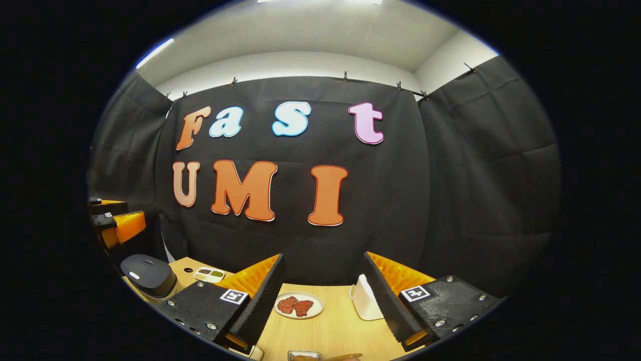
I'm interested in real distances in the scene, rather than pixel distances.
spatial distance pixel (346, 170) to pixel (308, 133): 27.7 cm
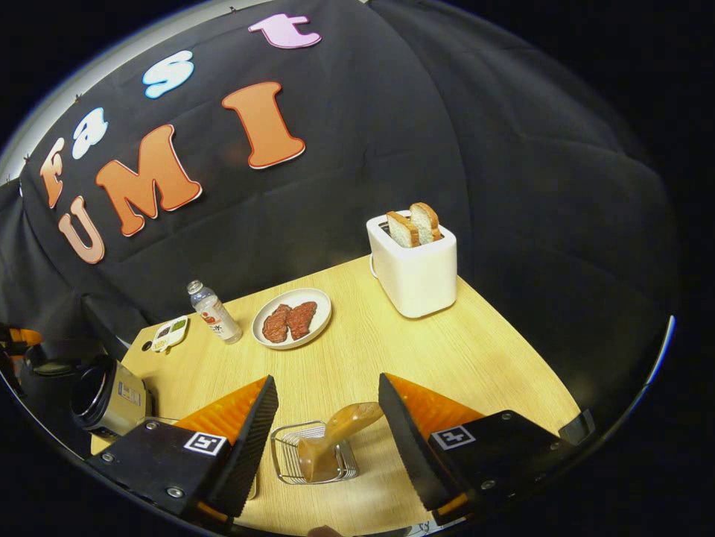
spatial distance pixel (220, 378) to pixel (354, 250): 56.8 cm
